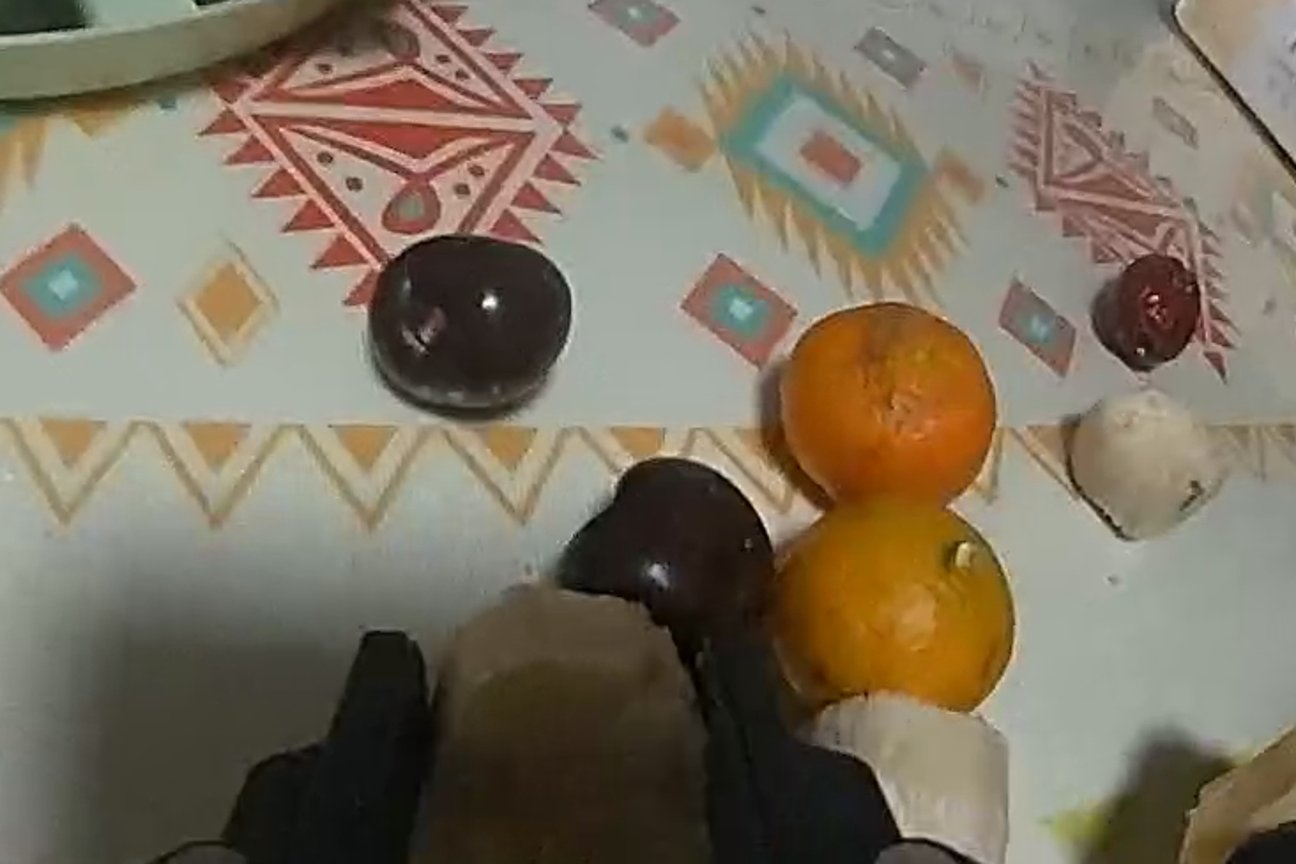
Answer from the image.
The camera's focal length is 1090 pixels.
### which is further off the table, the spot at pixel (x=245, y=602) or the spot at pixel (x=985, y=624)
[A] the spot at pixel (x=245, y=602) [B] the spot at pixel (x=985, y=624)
[B] the spot at pixel (x=985, y=624)

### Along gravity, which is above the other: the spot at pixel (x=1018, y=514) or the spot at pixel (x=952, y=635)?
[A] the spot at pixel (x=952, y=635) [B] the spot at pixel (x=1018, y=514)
[A] the spot at pixel (x=952, y=635)

